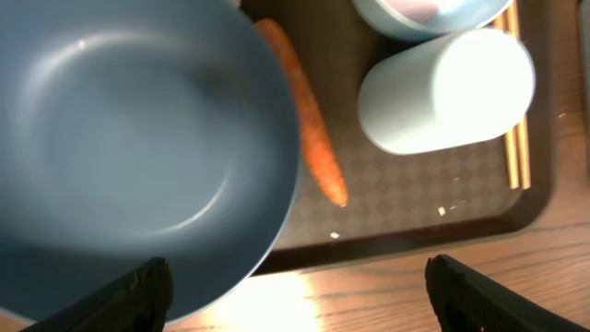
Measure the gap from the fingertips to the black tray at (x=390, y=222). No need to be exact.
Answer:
16 cm.
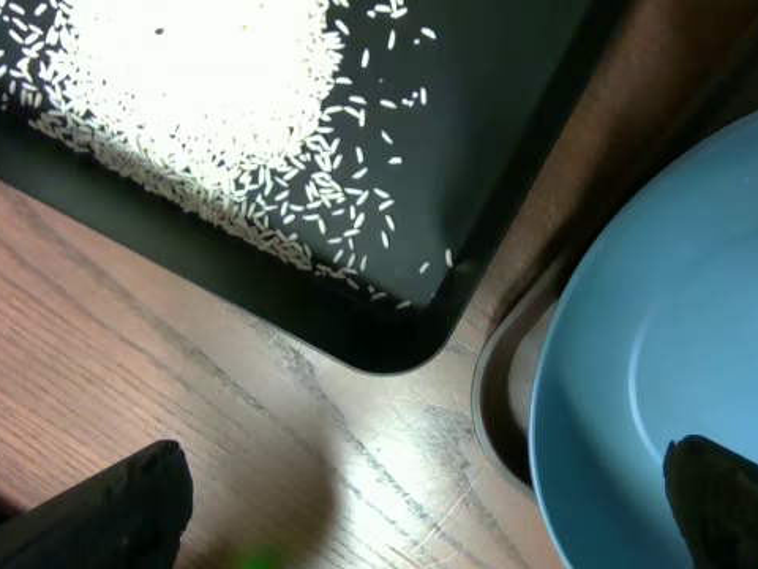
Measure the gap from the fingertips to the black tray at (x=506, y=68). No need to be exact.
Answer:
15 cm.
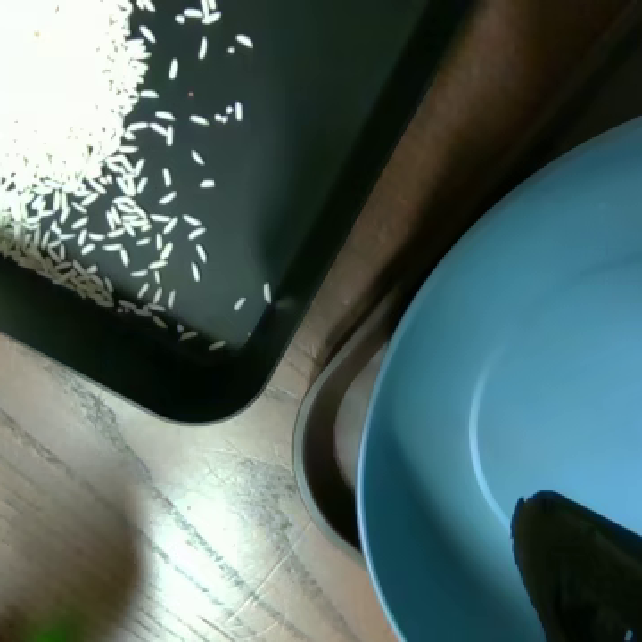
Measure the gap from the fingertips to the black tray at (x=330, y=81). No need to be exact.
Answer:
15 cm.
